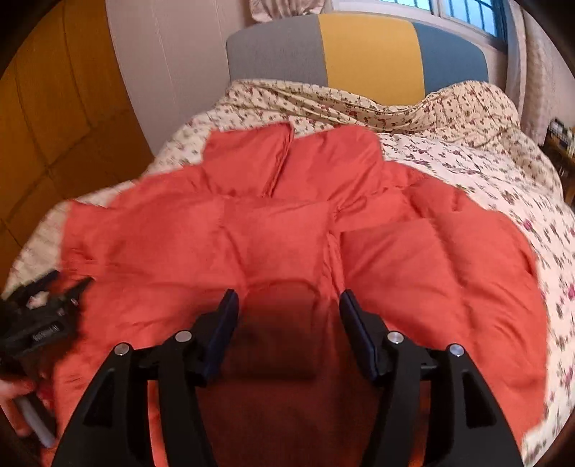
Checking: how far is point (x=184, y=268) from my camera right now? Use centimeters. Format: JSON Answer: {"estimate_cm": 12.6}
distance camera point (x=147, y=226)
Use centimeters. Format: JSON Answer: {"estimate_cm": 14.4}
Judging from the image, how far is point (x=184, y=268) from point (x=265, y=213)? Use centimeters. Format: JSON Answer: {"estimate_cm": 6.2}
Is point (x=411, y=158) nearer the camera than point (x=445, y=302), or is it the reverse? Format: JSON Answer: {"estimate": "point (x=445, y=302)"}
